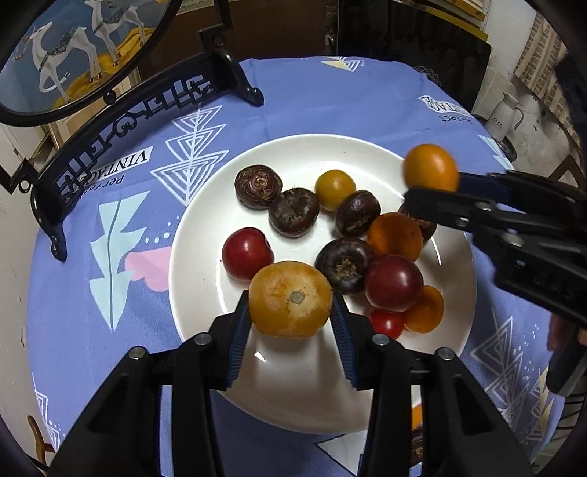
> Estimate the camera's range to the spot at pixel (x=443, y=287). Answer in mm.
It's roughly 166 mm from the lens.
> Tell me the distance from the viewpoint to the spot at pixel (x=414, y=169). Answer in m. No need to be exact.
Maybe 0.11 m.
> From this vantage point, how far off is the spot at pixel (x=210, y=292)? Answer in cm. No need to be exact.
Depth: 17 cm.
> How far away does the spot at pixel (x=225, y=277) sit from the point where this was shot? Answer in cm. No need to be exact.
That's 18 cm.
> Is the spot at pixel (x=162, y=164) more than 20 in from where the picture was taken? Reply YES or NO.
NO
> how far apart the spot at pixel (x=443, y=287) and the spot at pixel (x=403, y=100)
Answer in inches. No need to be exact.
12 in or so.
